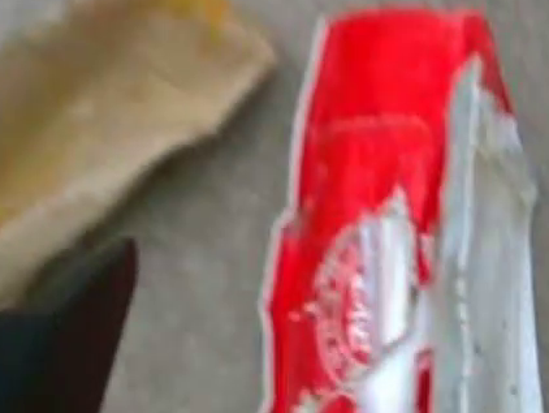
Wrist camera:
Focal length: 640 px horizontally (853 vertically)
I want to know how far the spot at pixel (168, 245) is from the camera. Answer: 25.0 cm
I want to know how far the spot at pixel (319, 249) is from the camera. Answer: 20.0 cm
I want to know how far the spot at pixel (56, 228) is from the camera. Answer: 22.9 cm
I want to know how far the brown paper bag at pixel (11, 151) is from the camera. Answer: 23.0 cm
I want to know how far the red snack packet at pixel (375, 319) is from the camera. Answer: 17.6 cm
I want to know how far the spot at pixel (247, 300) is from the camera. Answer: 23.3 cm
